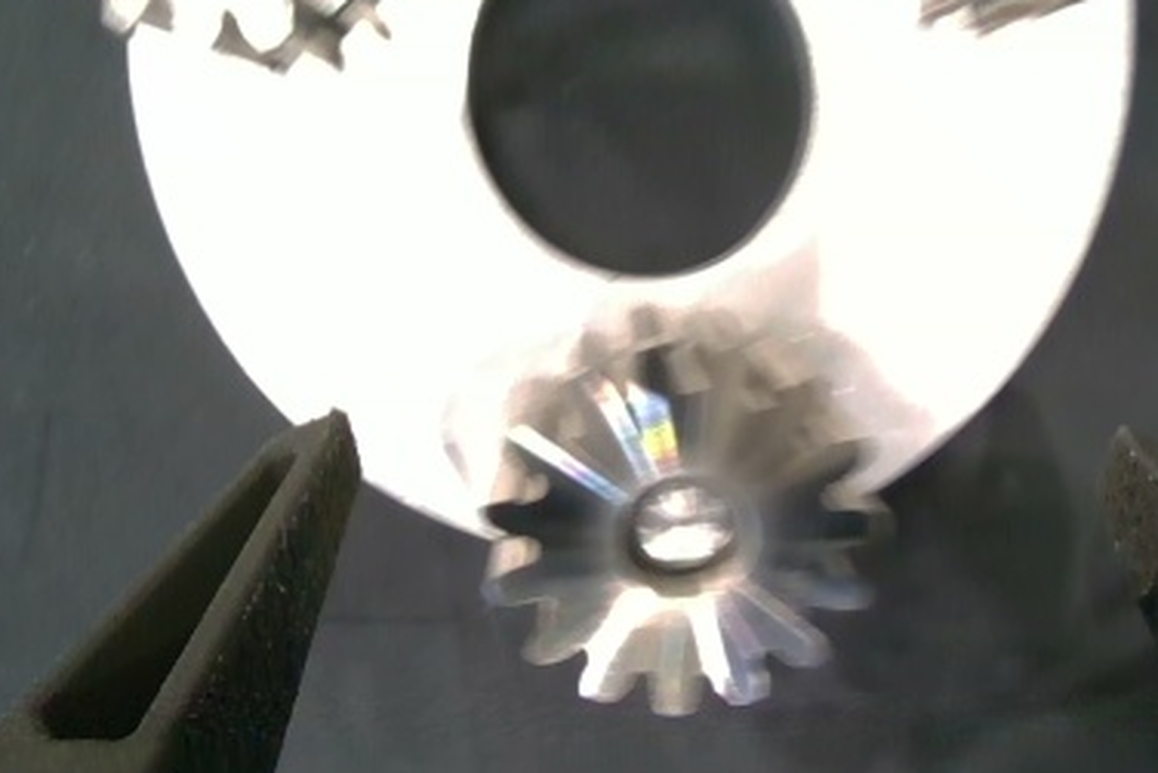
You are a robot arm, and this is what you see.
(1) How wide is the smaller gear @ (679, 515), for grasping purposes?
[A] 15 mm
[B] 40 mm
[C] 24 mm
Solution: B
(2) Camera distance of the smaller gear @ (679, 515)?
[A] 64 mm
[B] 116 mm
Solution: B
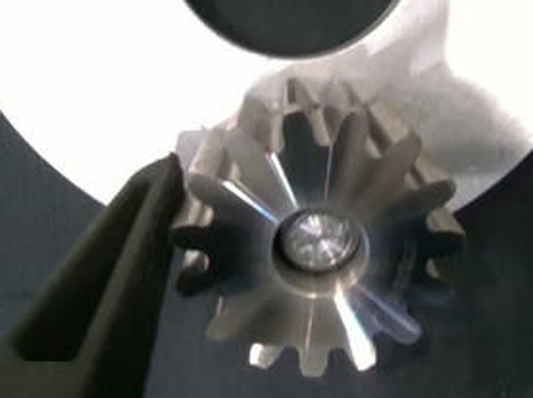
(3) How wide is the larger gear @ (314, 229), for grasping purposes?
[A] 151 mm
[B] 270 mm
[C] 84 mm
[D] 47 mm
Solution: D
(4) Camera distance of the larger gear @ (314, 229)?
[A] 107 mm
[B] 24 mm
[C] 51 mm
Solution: A
